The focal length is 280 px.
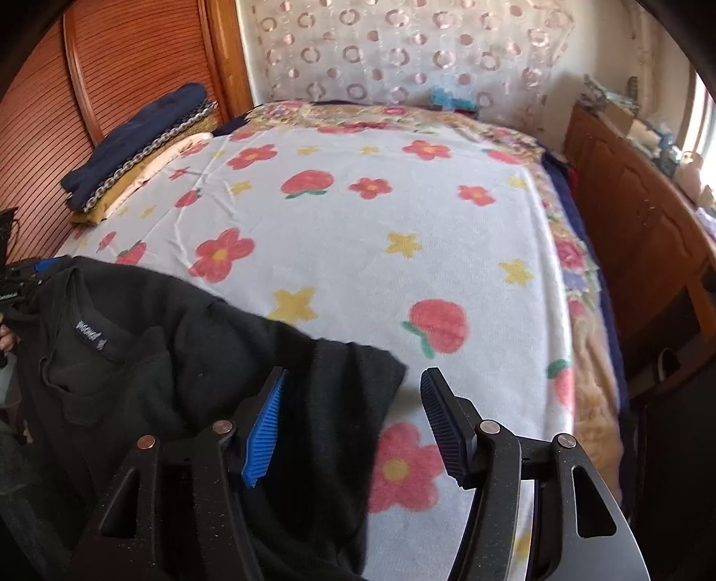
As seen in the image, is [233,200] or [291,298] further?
[233,200]

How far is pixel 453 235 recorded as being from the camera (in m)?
0.21

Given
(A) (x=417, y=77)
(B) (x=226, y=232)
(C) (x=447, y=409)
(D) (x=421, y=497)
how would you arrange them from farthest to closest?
(A) (x=417, y=77) > (B) (x=226, y=232) > (D) (x=421, y=497) > (C) (x=447, y=409)

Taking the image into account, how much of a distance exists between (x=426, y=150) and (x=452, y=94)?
5.534 ft

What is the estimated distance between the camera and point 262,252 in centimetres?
20.5

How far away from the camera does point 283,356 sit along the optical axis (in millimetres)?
132

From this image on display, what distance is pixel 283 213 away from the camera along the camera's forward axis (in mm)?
231

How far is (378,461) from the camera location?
0.388 feet

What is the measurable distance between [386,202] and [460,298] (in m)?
0.11

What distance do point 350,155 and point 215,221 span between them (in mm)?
170

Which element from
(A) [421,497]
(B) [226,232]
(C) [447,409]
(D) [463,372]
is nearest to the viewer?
(C) [447,409]

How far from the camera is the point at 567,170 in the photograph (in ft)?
2.52

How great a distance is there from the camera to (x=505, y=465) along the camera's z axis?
5.6 centimetres

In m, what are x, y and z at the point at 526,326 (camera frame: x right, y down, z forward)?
(0.110, 0.015, 0.157)

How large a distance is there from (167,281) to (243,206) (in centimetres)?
12.3

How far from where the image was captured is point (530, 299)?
6.59 inches

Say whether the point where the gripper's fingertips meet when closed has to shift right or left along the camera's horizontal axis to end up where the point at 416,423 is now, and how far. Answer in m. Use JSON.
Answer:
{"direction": "right", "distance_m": 0.029}

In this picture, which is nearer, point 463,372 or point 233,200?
point 463,372

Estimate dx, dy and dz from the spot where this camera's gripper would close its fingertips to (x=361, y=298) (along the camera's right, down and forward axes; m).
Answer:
(0.002, -0.040, 0.049)

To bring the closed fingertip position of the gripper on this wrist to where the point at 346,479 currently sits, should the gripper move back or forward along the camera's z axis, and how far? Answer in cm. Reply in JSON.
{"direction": "back", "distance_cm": 2.9}

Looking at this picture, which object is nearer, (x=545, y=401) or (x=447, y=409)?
(x=447, y=409)

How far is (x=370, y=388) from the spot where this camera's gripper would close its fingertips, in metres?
0.009

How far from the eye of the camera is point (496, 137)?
911 millimetres

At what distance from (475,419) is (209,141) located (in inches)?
21.30

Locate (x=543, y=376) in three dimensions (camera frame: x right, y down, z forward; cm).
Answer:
(11.2, 4.4, 13.5)

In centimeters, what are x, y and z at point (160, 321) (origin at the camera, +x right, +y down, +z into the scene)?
(-12.0, 1.0, 13.9)

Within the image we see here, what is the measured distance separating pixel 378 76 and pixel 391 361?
6.661ft
